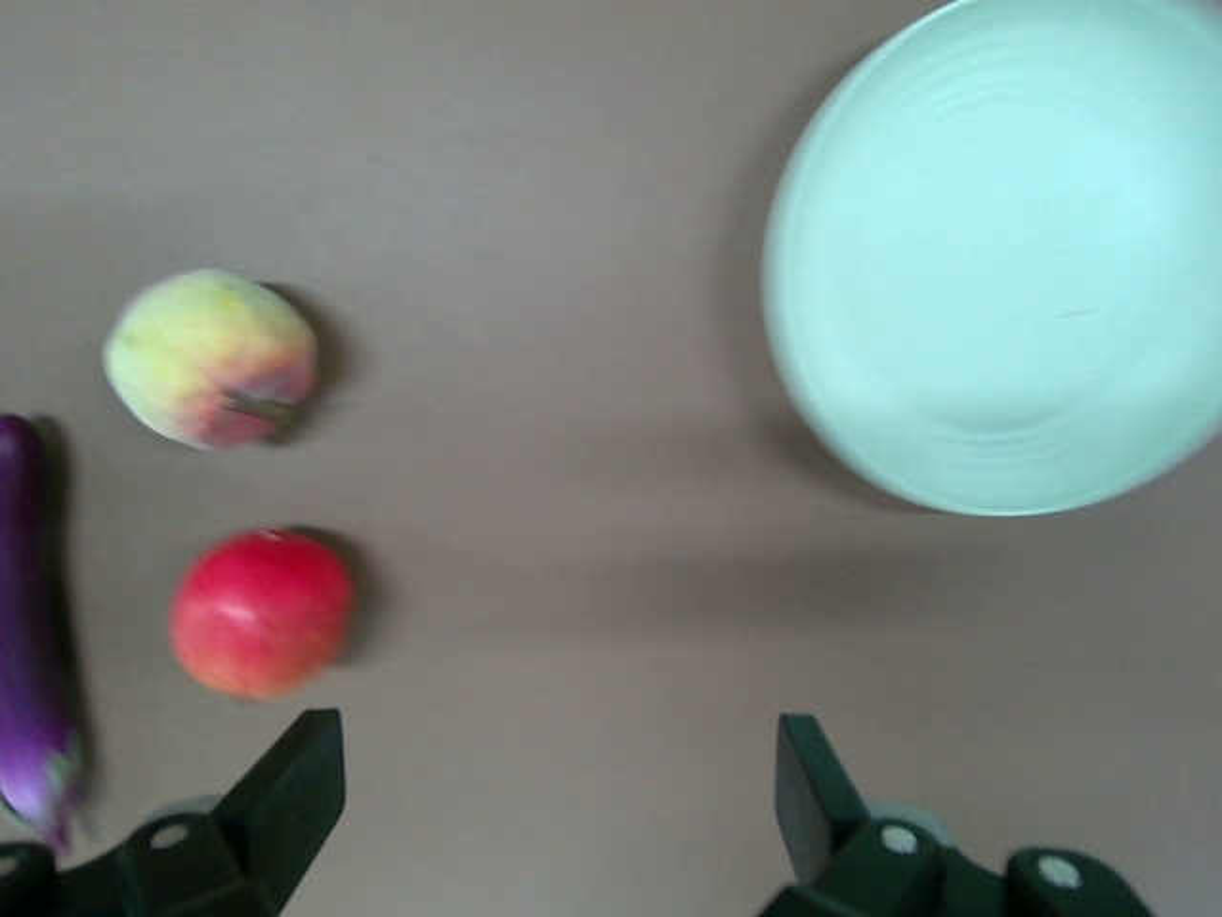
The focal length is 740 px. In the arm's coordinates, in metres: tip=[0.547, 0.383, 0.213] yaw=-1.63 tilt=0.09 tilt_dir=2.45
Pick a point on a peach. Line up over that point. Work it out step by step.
Peach: at (210, 354)
Where the gripper would land: (612, 498)
Gap right in the image ≈ -0.160 m
Gap up in the image ≈ 0.078 m
Image right, in the arm's axes = (cos(yaw), sin(yaw)) = (cos(-1.63), sin(-1.63)) = (-0.059, -0.998)
Image up, in the arm's axes = (-sin(yaw), cos(yaw)) = (0.998, -0.059)
Move = gap right × image right + gap up × image up = -0.160 × (-0.059, -0.998) + 0.078 × (0.998, -0.059) = (0.087, 0.155) m
New position = tip + move = (0.547, 0.383) + (0.087, 0.155) = (0.634, 0.538) m
Length of the move = √(0.087² + 0.155²) = 0.178 m
Lined up before the move (within 0.02 m)? 0.178 ≥ 0.02, so no
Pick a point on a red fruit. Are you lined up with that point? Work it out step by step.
Red fruit: at (260, 612)
Where the gripper would land: (612, 498)
Gap right in the image ≈ -0.156 m
Gap up in the image ≈ -0.037 m
Image right, in the arm's axes = (cos(yaw), sin(yaw)) = (cos(-1.63), sin(-1.63)) = (-0.059, -0.998)
Image up, in the arm's axes = (-sin(yaw), cos(yaw)) = (0.998, -0.059)
Move = gap right × image right + gap up × image up = -0.156 × (-0.059, -0.998) + (-0.037) × (0.998, -0.059) = (-0.028, 0.158) m
New position = tip + move = (0.547, 0.383) + (-0.028, 0.158) = (0.519, 0.541) m
Length of the move = √((-0.028)² + 0.158²) = 0.160 m
Lined up (within 0.02 m)? 0.160 ≥ 0.02, so no
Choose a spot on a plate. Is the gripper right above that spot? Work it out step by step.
Plate: at (995, 243)
Where the gripper would land: (612, 498)
Gap right in the image ≈ 0.179 m
Gap up in the image ≈ 0.122 m
Image right, in the arm's axes = (cos(yaw), sin(yaw)) = (cos(-1.63), sin(-1.63)) = (-0.059, -0.998)
Image up, in the arm's axes = (-sin(yaw), cos(yaw)) = (0.998, -0.059)
Move = gap right × image right + gap up × image up = 0.179 × (-0.059, -0.998) + 0.122 × (0.998, -0.059) = (0.111, -0.186) m
New position = tip + move = (0.547, 0.383) + (0.111, -0.186) = (0.658, 0.197) m
Length of the move = √(0.111² + (-0.186)²) = 0.217 m
Lined up (within 0.02 m)? 0.217 ≥ 0.02, so no
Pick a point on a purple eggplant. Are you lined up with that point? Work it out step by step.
Purple eggplant: at (41, 736)
Where the gripper would land: (612, 498)
Gap right in the image ≈ -0.298 m
Gap up in the image ≈ -0.119 m
Image right, in the arm's axes = (cos(yaw), sin(yaw)) = (cos(-1.63), sin(-1.63)) = (-0.059, -0.998)
Image up, in the arm's axes = (-sin(yaw), cos(yaw)) = (0.998, -0.059)
Move = gap right × image right + gap up × image up = -0.298 × (-0.059, -0.998) + (-0.119) × (0.998, -0.059) = (-0.101, 0.304) m
New position = tip + move = (0.547, 0.383) + (-0.101, 0.304) = (0.446, 0.687) m
Length of the move = √((-0.101)² + 0.304²) = 0.320 m
Lined up (within 0.02 m)? 0.320 ≥ 0.02, so no
